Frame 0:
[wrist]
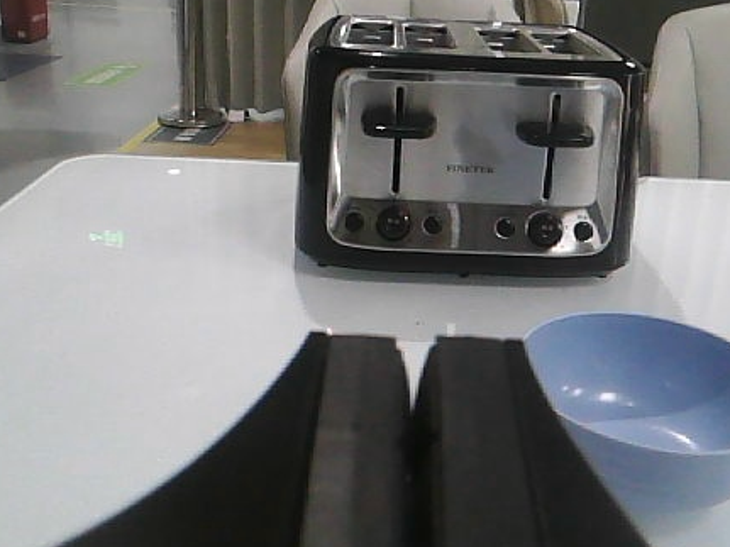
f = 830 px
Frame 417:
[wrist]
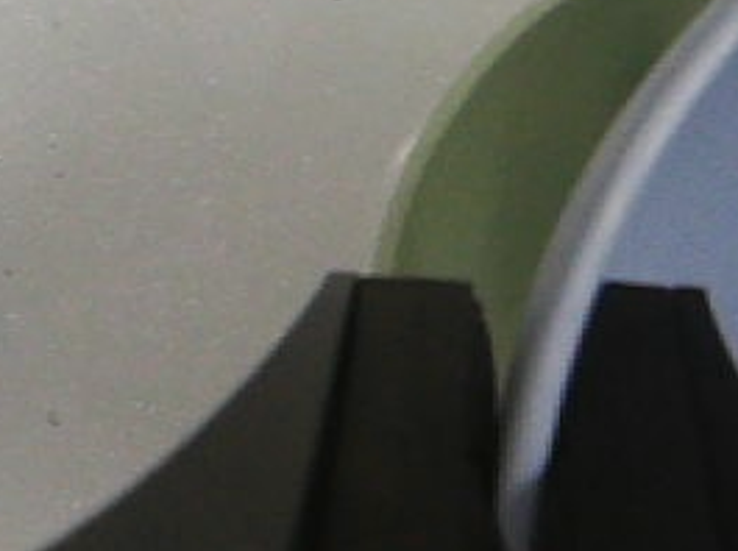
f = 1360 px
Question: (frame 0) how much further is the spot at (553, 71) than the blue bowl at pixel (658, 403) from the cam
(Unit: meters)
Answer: 0.116 m

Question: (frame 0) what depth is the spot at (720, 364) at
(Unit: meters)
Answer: 0.452 m

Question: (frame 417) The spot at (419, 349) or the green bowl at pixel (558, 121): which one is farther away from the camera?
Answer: The green bowl at pixel (558, 121)

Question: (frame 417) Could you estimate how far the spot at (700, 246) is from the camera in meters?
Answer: 0.143 m

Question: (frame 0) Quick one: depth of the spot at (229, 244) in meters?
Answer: 0.703 m

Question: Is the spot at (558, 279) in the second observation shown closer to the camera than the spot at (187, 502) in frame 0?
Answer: No

